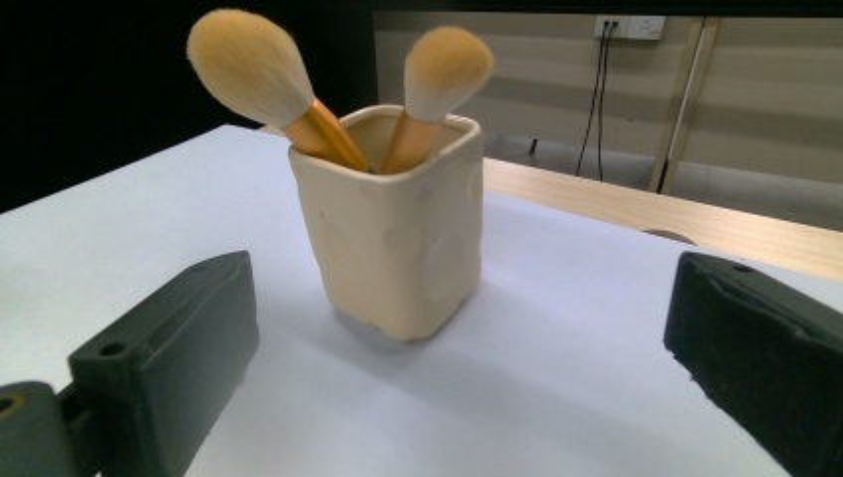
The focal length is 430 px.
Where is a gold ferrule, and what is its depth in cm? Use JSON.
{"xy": [414, 134], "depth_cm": 18.3}
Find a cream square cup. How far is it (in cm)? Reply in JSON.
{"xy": [394, 223], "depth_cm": 19.4}
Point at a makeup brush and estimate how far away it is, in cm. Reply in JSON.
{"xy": [448, 62], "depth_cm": 15.6}
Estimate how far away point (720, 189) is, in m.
1.404
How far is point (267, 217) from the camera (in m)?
0.377
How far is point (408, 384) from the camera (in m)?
0.226
